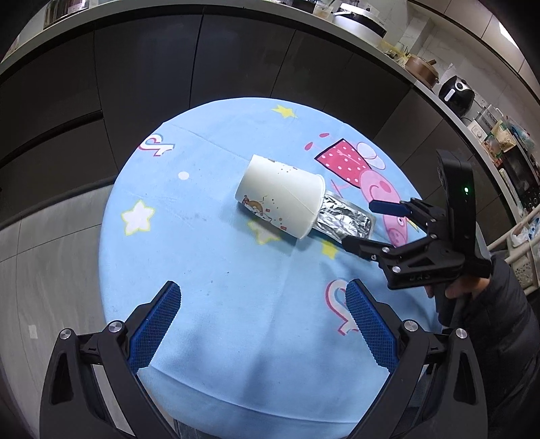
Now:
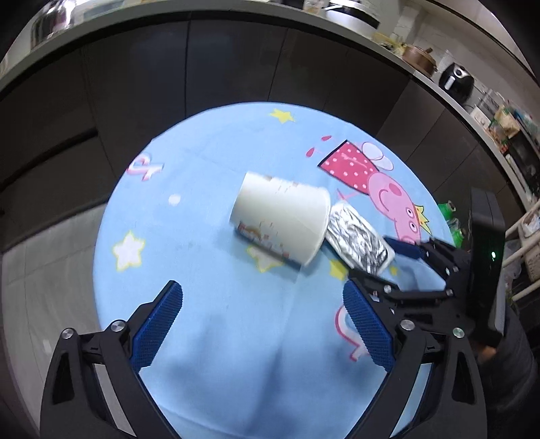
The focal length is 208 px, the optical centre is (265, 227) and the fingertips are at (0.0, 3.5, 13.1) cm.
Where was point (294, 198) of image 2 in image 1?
[294, 178]
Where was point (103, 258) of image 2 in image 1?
[110, 227]
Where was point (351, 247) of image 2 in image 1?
[342, 228]
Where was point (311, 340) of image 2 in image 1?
[303, 311]
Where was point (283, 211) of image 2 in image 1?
[284, 189]
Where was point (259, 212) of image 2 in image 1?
[263, 188]
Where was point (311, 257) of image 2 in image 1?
[306, 232]
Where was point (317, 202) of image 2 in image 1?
[314, 184]
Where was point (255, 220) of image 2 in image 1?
[258, 194]
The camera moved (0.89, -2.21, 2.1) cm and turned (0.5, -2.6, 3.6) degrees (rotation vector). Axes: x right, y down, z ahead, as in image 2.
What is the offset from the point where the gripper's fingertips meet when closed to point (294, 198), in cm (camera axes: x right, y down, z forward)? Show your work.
Same point in image 1: (294, 178)
Lens distortion: too large to triangulate
Depth ≈ 17.5 cm
Right of the camera = (x - centre x) * depth / focal length = (294 - 265) * 17.5 / 208 = 2.4 cm
Down from the camera = (y - centre y) * depth / focal length = (198 - 227) * 17.5 / 208 = -2.4 cm
From the fingertips = (right, down, depth) - fingertips = (2.4, -2.4, 17.5) - (0.0, 3.5, 13.1) = (2.4, -5.9, 4.4) cm
If I closed now, would that point be between the fingertips? no
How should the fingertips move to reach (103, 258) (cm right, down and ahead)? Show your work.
Same point in image 1: (110, 227)
Lens distortion: too large to triangulate
Depth ≈ 15.5 cm
Right of the camera ≈ -15.8 cm
Down from the camera ≈ 3.0 cm
From the fingertips = (right, down, depth) - fingertips = (-15.8, 3.0, 15.5) - (0.0, 3.5, 13.1) = (-15.8, -0.5, 2.4) cm
If I closed now, would that point be between the fingertips? no
